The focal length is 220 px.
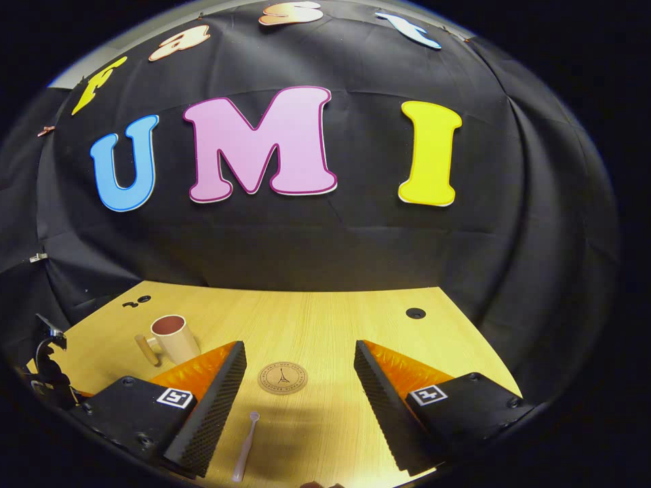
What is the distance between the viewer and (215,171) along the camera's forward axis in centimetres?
43.6

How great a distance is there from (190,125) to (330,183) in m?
0.386

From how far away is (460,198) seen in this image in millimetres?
507

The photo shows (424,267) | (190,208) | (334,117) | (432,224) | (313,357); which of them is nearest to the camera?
(313,357)

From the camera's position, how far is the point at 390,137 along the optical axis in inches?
17.68

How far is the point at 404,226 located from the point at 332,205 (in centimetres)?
19.8

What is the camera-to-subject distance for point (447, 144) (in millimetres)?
450

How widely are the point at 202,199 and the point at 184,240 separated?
15.7 cm

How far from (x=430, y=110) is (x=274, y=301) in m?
0.731

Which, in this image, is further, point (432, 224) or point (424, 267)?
point (424, 267)

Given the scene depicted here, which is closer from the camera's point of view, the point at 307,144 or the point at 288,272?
the point at 307,144

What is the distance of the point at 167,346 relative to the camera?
0.270m

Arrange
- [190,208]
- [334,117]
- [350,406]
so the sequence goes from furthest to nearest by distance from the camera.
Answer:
[190,208] > [334,117] > [350,406]

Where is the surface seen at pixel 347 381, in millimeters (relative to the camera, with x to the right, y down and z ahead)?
(50, 267, 309)

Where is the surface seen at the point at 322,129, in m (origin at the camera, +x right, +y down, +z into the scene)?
(0.004, -0.293, 0.430)

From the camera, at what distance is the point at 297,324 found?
0.474 metres

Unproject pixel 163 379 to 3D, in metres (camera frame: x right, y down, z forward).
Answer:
(-0.082, 0.083, 0.069)

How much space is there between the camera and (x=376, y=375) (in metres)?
0.097

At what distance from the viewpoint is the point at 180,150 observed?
0.403 meters

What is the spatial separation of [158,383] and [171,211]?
0.549 metres

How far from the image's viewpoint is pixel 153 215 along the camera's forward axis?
46.4 centimetres

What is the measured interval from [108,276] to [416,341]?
1.050 metres

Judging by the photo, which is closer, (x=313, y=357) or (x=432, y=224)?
(x=313, y=357)
